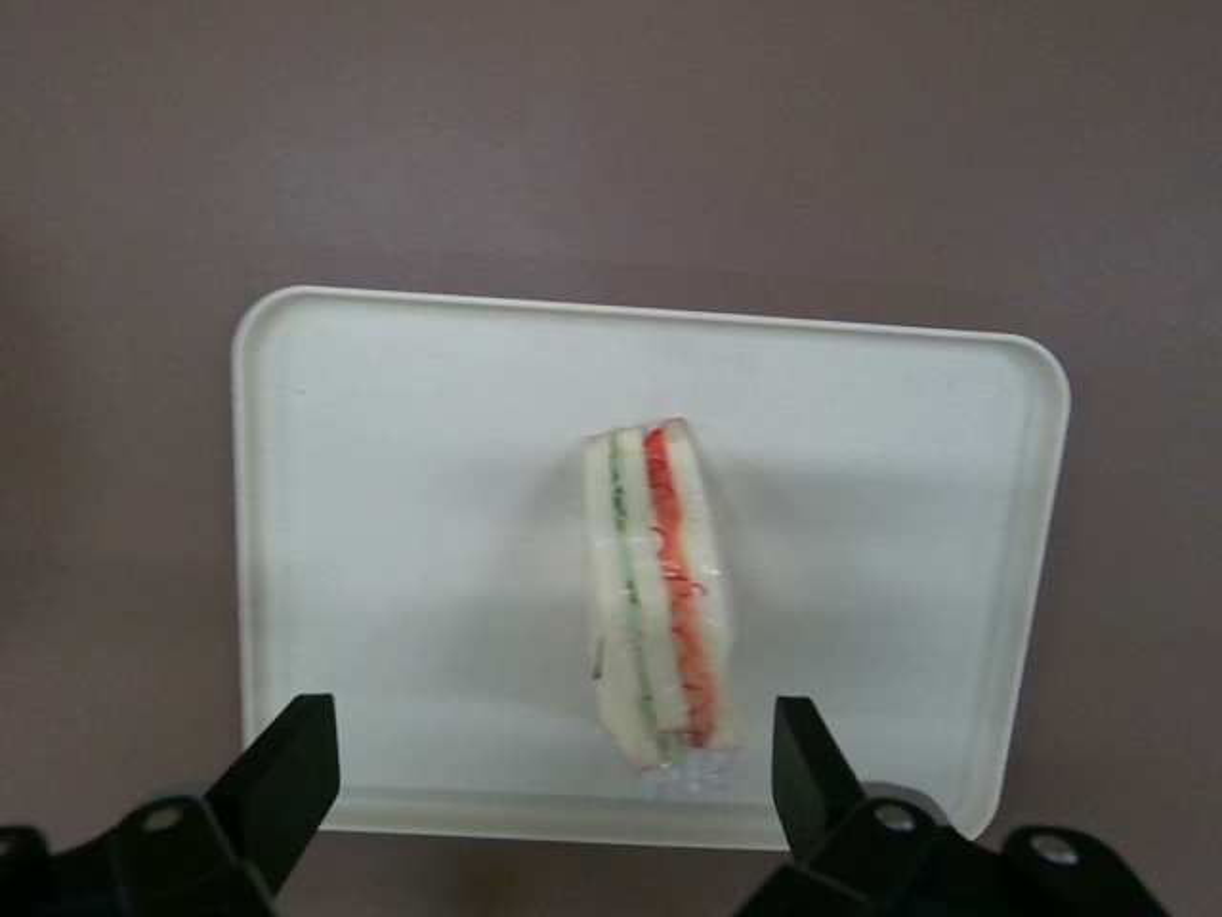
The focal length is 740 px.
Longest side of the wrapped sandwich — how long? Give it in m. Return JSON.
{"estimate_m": 0.145}
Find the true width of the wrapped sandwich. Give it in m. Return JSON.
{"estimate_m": 0.052}
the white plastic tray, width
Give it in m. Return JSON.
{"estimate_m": 0.269}
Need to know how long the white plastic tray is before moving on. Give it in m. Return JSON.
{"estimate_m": 0.386}
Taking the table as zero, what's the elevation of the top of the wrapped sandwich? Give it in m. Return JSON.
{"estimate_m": 0.092}
